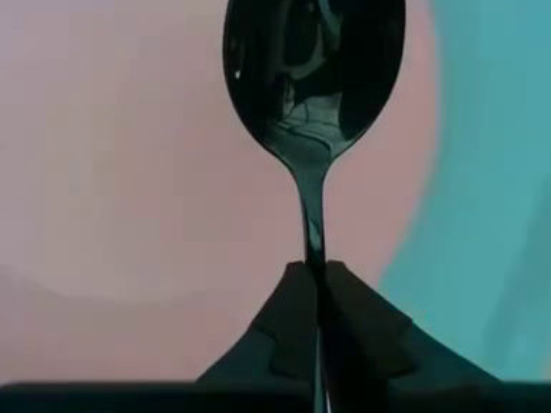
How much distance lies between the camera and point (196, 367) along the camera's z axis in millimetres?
198

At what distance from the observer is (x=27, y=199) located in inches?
7.25

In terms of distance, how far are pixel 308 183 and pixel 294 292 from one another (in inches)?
1.00

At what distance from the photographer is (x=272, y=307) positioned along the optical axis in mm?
79

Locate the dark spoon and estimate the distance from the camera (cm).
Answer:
(315, 43), 9.5 cm

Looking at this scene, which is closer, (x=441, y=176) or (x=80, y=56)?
(x=80, y=56)

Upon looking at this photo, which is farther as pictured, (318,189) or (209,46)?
(209,46)

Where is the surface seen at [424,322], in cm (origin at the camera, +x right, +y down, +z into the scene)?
(7.3, 5.7, 22.8)

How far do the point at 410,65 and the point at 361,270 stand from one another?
0.09 metres

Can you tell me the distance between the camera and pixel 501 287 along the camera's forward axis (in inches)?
9.13

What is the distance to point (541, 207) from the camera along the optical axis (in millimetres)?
225

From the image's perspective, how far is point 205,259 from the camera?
0.20 meters

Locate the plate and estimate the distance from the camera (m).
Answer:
(75, 159), 0.184 m

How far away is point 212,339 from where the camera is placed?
0.660 feet

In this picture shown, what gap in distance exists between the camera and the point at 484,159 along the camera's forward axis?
21.5 centimetres

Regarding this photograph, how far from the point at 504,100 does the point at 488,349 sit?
125mm

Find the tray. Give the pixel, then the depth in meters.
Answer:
(533, 115), 0.213 meters

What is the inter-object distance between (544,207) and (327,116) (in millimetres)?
177

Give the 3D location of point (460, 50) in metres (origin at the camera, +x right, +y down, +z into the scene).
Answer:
(0.081, -0.068, 0.201)
